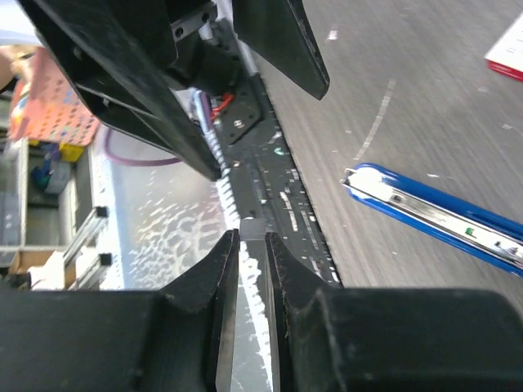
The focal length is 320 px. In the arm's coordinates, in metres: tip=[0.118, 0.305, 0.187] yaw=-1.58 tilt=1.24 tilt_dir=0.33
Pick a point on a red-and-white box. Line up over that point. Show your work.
Red-and-white box: at (503, 59)
Going straight down, the gripper lands at: (252, 238)
Error right in the picture ≈ 0.096 m
Error up in the picture ≈ 0.127 m
Picture right, in the arm's axes = (cos(yaw), sin(yaw)) = (cos(-1.58), sin(-1.58)) = (-0.009, -1.000)
Picture up, in the arm's axes = (-sin(yaw), cos(yaw)) = (1.000, -0.009)
Move = error right × picture right + error up × picture up = 0.096 × (-0.009, -1.000) + 0.127 × (1.000, -0.009) = (0.126, -0.097) m
Goal = tip + move = (0.118, 0.305) + (0.126, -0.097) = (0.244, 0.208) m
Distance to move = √(0.126² + (-0.097)²) = 0.159 m
Already lined up (within 0.02 m)? 0.159 ≥ 0.02, so no
